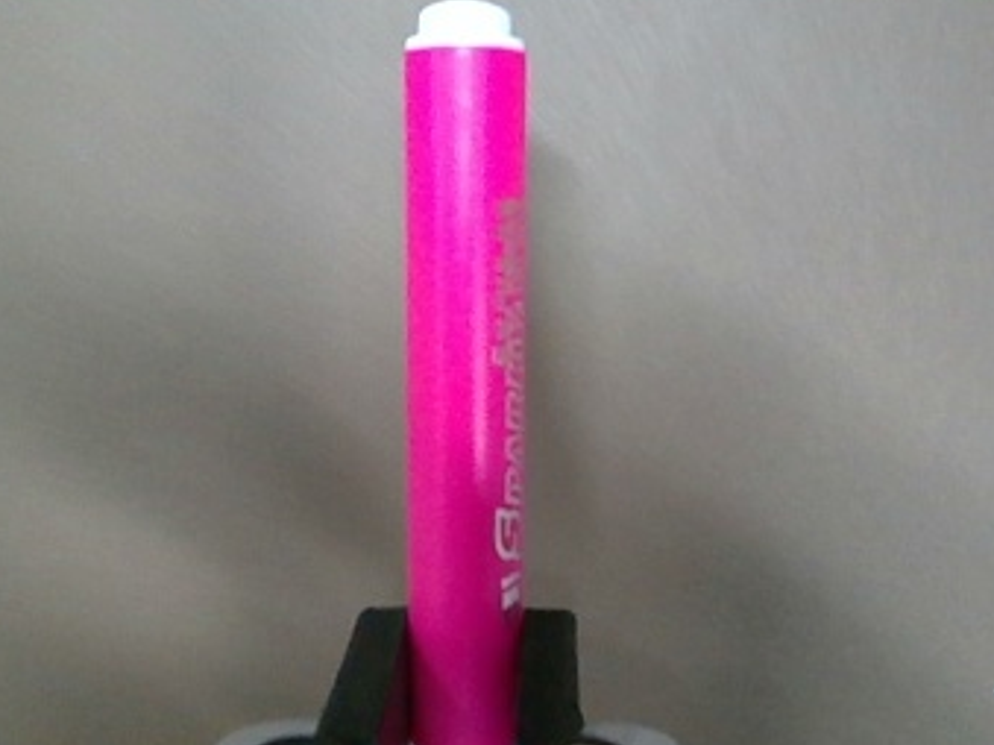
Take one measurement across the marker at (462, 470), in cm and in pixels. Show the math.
True size ~ 1.4 cm
Edge pixels: (409, 470), (523, 470)
Apparent size = 523 - 409 = 114 px
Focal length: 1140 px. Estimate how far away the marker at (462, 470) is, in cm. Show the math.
Distance from the camera = focal length * true size / apparent size = 1140 * 1.4 / 114 = 14.0 cm
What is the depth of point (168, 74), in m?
0.19
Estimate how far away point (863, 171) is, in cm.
19.1
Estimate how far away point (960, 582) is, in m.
0.19
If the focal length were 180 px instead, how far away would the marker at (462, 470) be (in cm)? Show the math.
Distance from the camera = focal length * true size / apparent size = 180 * 1.4 / 114 = 2.2 cm
